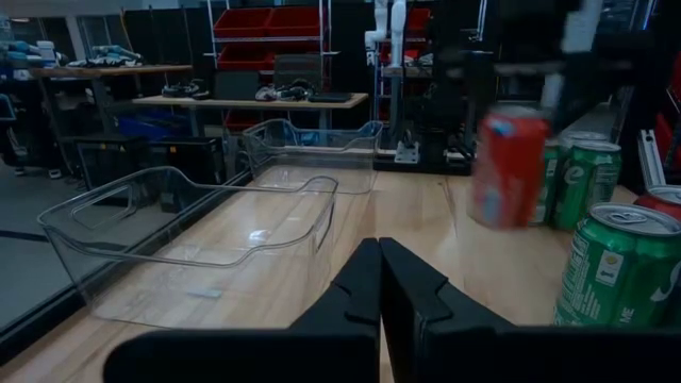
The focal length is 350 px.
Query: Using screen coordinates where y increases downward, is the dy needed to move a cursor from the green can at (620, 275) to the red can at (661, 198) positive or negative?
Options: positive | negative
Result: negative
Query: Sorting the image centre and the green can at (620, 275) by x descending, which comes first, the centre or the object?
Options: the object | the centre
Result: the object
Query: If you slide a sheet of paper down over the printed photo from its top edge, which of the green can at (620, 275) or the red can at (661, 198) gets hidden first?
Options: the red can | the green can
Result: the red can
